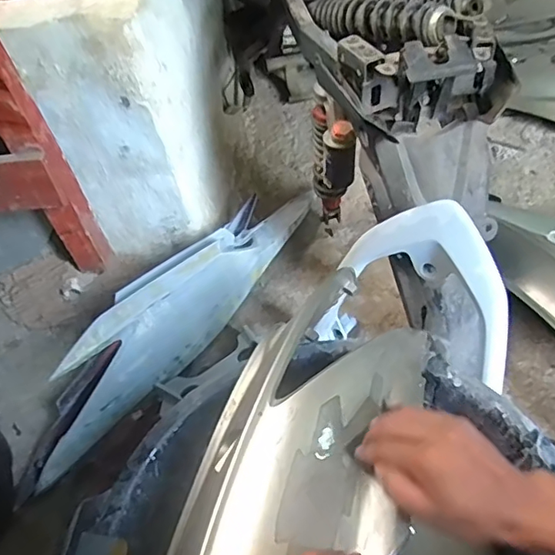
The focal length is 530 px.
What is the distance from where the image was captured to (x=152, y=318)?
813 mm

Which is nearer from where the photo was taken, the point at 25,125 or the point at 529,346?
the point at 25,125

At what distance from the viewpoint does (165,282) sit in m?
0.83

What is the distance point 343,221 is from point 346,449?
694mm

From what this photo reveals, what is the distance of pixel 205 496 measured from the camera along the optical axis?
467mm

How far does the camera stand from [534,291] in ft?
2.56

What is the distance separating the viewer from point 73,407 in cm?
80.2

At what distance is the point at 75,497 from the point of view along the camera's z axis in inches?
30.40

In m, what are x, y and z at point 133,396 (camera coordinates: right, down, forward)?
(-0.219, 0.181, 0.815)

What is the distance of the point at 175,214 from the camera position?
3.164ft

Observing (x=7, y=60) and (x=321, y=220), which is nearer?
(x=7, y=60)

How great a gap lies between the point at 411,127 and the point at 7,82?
53.5cm

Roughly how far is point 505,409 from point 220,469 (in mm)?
285

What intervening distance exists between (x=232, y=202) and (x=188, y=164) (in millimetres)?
192

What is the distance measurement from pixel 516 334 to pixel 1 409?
0.86 metres

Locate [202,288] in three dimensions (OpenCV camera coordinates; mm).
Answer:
(-121, 18, 865)

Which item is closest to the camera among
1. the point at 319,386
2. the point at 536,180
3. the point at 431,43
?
the point at 319,386

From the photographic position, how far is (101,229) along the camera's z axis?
98.6cm

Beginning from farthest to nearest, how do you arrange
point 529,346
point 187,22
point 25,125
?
point 187,22 > point 529,346 > point 25,125

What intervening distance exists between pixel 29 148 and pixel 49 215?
0.400 ft

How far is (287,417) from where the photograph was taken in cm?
48.1

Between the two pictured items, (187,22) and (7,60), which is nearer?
(7,60)

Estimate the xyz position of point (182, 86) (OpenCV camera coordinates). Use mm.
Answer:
(-158, -318, 915)
